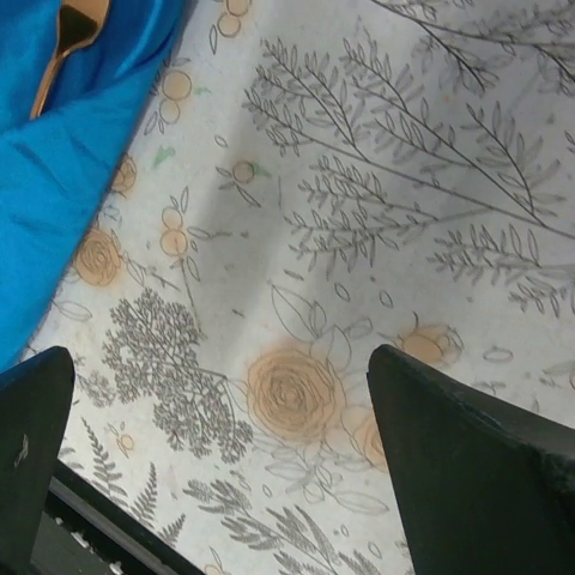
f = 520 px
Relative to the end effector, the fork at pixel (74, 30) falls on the left.
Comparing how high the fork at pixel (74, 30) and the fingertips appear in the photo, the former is higher.
